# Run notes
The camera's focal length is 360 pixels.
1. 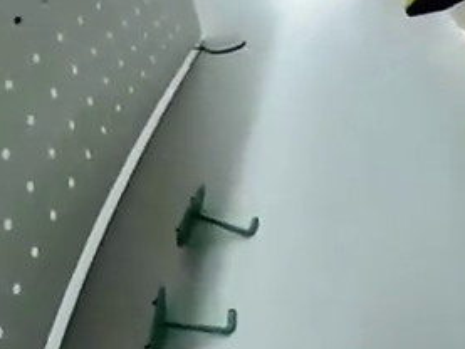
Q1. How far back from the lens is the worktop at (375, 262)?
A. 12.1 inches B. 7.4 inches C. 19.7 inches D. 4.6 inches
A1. B

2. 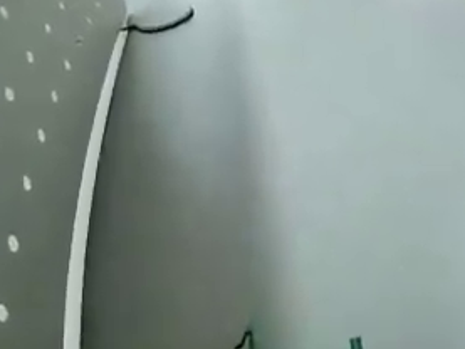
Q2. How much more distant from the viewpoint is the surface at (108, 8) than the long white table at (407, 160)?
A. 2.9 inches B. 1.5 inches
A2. A

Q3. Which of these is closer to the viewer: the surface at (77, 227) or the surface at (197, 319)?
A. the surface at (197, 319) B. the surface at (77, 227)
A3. A

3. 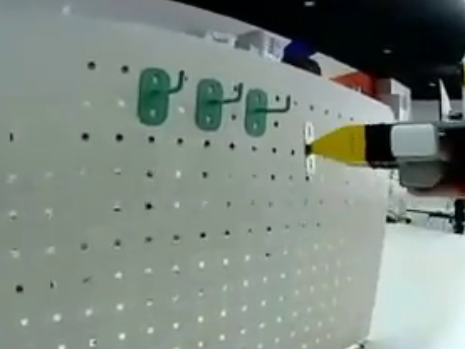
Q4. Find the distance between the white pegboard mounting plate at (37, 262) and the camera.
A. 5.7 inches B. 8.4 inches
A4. B

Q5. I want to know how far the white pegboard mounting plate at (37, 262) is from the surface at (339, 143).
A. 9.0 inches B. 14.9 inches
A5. A

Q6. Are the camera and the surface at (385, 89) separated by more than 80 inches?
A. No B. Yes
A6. B

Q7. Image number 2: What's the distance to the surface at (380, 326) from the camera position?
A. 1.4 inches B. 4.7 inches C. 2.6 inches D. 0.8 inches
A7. B

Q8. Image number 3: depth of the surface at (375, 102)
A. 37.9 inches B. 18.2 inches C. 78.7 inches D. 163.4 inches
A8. B

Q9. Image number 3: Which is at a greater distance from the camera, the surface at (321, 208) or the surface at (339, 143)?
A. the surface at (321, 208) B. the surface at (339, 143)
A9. A

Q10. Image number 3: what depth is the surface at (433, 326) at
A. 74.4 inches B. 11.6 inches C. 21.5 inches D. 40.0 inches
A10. C

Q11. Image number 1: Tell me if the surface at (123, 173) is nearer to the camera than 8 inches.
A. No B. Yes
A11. A

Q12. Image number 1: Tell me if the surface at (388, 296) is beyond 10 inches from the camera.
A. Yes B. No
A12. B

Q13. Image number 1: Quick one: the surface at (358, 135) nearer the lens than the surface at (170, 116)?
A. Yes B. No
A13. A

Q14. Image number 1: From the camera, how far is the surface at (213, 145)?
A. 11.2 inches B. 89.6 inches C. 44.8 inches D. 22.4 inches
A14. A

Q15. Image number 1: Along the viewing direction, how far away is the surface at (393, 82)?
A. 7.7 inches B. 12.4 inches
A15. B

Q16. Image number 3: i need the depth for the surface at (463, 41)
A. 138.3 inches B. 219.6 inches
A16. A

